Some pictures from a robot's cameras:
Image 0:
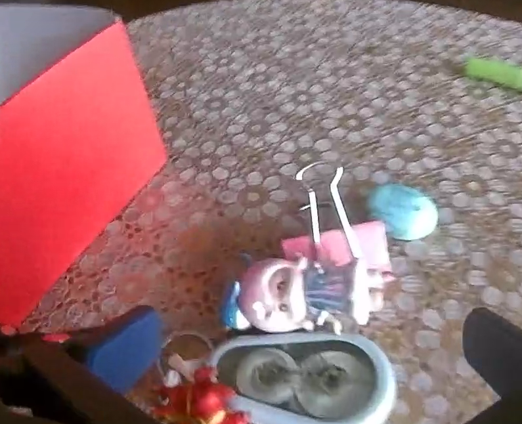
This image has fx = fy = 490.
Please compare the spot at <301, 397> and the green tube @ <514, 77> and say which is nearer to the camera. the spot at <301, 397>
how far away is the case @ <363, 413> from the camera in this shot 0.180 m
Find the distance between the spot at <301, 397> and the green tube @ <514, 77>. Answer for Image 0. 0.280 m
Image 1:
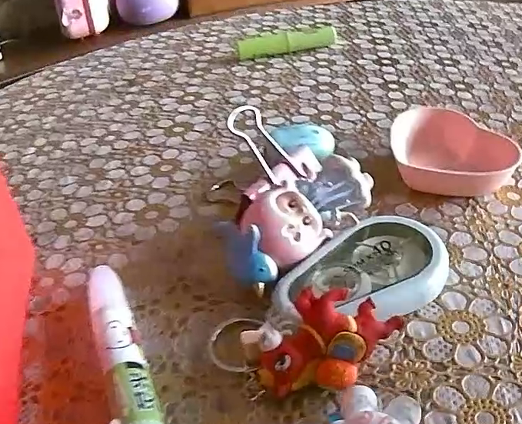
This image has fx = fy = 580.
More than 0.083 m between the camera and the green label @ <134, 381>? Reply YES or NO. YES
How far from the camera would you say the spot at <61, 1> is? 1.456 m
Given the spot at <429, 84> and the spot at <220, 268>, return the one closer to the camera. the spot at <220, 268>
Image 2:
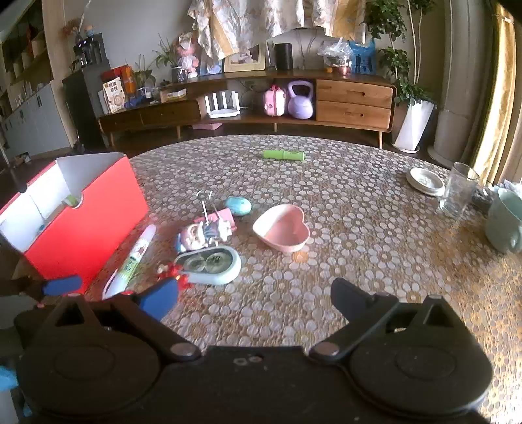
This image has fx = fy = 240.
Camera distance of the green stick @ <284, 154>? 0.451 m
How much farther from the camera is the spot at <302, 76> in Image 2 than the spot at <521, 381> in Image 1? 1.138 m
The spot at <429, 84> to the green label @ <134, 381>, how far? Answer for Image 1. 0.300 m
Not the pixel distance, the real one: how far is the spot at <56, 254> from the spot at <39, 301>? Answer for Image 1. 0.034 m
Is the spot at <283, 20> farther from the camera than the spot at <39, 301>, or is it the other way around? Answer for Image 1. the spot at <283, 20>
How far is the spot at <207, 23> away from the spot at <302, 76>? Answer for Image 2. 0.835 m
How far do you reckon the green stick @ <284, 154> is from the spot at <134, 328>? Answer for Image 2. 0.428 m
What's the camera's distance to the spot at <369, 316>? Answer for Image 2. 0.071 m
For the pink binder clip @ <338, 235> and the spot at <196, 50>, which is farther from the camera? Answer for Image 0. the spot at <196, 50>
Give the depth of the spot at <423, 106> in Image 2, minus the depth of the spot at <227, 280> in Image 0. 0.898 m
